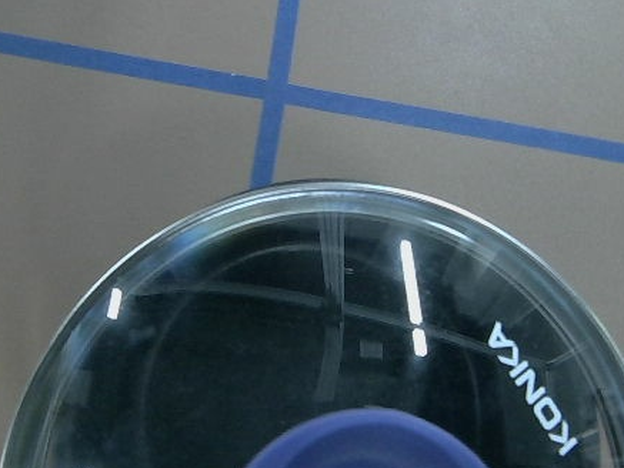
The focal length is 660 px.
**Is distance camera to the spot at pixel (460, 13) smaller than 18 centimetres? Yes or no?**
no

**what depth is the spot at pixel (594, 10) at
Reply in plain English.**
The spot at pixel (594, 10) appears at a camera distance of 33.8 centimetres.

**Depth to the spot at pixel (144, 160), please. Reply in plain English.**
The camera is separated from the spot at pixel (144, 160) by 30.7 centimetres.

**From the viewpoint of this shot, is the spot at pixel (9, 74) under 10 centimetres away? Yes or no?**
no

